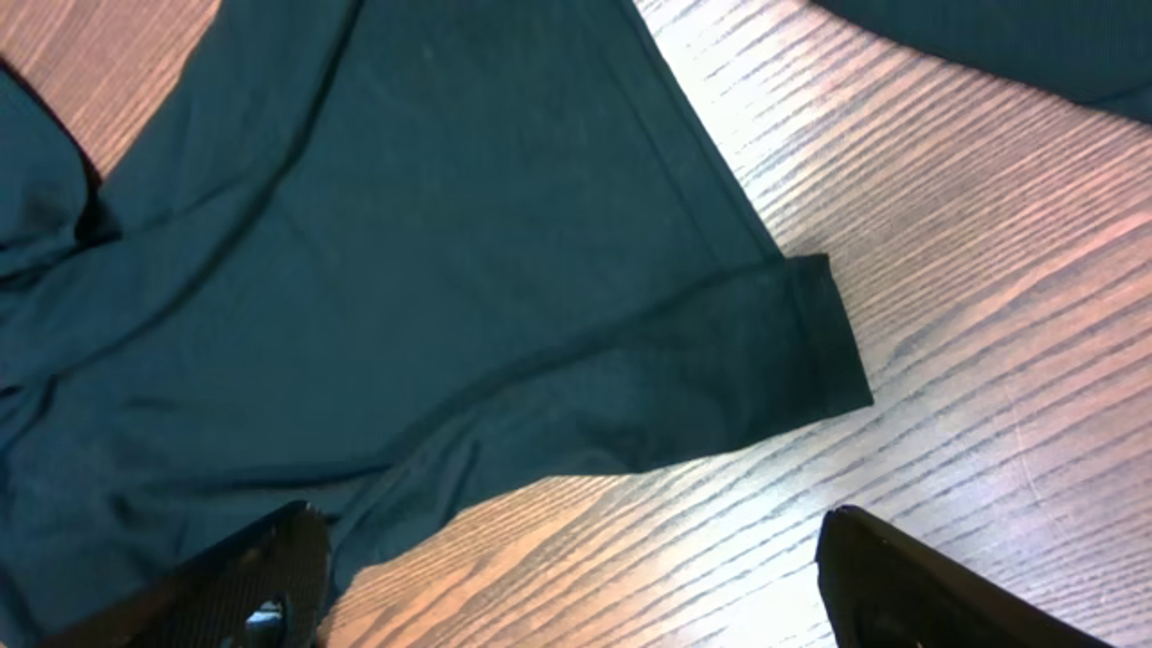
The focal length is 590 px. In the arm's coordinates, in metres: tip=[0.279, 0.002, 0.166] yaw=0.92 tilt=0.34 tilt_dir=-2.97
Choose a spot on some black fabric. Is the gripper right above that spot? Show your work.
Black fabric: at (1070, 45)
Where the gripper would land: (672, 325)
Offset right in the image ≈ 0.132 m
Offset up in the image ≈ 0.108 m
Image right, in the arm's axes = (cos(yaw), sin(yaw)) = (cos(0.92), sin(0.92)) = (0.606, 0.796)
Image up, in the arm's axes = (-sin(yaw), cos(yaw)) = (-0.796, 0.606)
Move = offset right × image right + offset up × image up = 0.132 × (0.606, 0.796) + 0.108 × (-0.796, 0.606) = (-0.006, 0.171) m
Target = tip + move = (0.279, 0.002) + (-0.006, 0.171) = (0.273, 0.173) m
Distance to move = √((-0.006)² + 0.171²) = 0.171 m
Lined up (within 0.02 m)? 0.171 ≥ 0.02, so no
